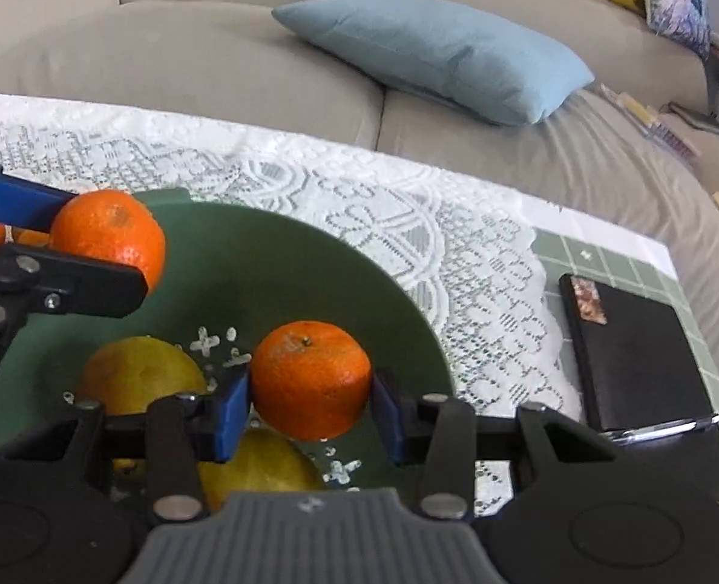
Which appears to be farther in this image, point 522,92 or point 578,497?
point 522,92

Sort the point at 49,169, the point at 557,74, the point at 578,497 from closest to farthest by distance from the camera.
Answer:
the point at 578,497
the point at 49,169
the point at 557,74

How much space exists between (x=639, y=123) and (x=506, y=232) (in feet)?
2.208

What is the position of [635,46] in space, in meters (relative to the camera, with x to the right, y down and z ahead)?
(0.782, -0.651, 0.942)

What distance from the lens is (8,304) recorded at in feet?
0.271

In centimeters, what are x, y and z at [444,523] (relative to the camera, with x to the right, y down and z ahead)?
(1.2, 3.0, 5.3)

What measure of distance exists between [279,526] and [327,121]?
535 millimetres

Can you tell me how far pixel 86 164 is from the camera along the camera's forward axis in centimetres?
35.1

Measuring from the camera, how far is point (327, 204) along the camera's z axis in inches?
14.80

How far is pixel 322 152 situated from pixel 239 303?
249 millimetres

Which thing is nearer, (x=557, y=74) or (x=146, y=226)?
(x=146, y=226)

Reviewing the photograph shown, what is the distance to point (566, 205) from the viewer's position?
0.523m

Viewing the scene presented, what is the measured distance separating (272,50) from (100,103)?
0.290 meters

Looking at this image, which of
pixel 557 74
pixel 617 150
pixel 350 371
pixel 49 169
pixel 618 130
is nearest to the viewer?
pixel 350 371

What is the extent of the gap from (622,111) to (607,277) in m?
0.672

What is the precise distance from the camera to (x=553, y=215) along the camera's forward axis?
45.8 centimetres

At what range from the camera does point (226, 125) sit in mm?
444

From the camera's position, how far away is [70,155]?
355mm

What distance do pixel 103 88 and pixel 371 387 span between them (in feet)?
1.826

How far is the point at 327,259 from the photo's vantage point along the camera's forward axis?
0.214 metres

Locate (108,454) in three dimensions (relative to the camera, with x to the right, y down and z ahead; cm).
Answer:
(-5.1, 3.4, 7.9)

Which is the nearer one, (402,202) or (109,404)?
(109,404)

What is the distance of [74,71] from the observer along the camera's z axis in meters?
0.503
